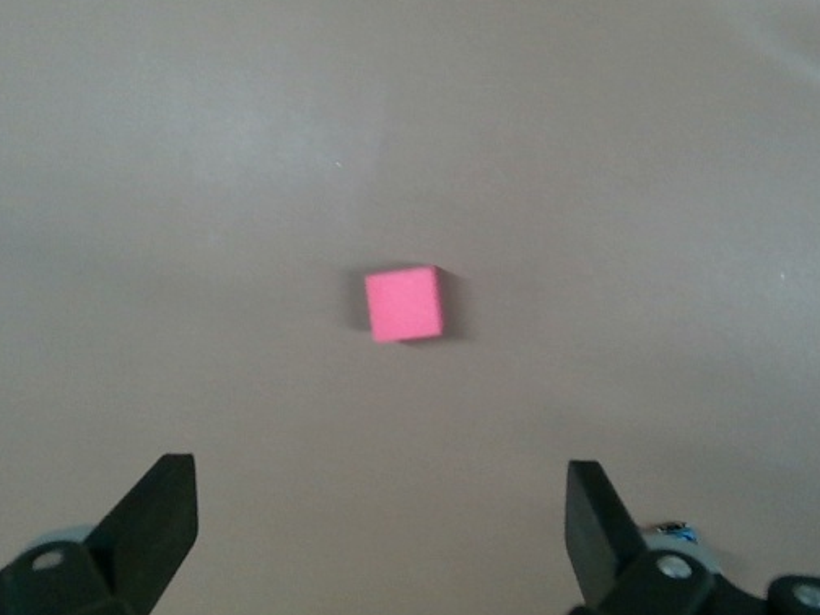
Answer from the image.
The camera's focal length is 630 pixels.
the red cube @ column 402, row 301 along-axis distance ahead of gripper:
394 millimeters
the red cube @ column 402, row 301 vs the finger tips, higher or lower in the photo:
higher
